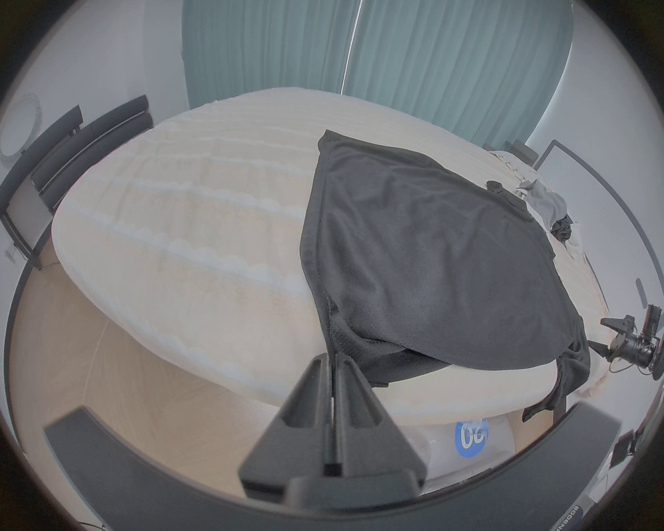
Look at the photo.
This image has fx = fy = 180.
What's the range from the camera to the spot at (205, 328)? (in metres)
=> ~0.106 metres
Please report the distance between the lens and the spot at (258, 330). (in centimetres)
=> ~11.3 centimetres
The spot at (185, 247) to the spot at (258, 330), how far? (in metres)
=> ~0.101 metres
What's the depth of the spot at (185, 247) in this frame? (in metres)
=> ~0.131 metres
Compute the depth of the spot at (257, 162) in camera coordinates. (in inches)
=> ~8.4 inches
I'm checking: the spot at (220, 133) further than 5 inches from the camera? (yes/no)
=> Yes
